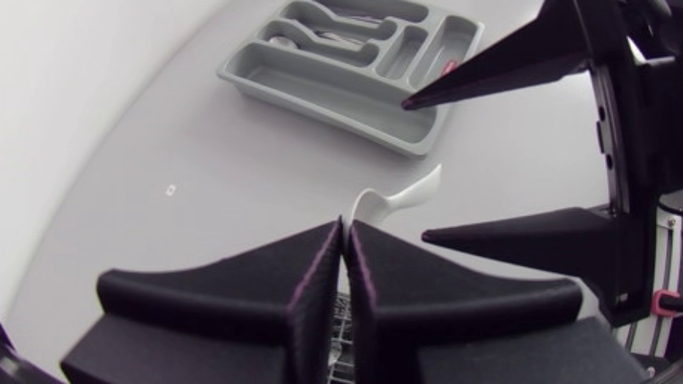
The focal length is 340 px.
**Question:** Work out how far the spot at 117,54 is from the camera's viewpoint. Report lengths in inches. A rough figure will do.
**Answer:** 21 in

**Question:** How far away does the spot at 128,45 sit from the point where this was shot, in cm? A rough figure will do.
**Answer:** 56 cm

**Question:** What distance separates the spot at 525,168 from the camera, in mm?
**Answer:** 384 mm

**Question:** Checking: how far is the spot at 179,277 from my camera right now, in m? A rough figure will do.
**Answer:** 0.05 m

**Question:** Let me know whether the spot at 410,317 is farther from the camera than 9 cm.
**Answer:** nope

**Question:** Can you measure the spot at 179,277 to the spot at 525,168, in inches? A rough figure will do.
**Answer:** 17 in

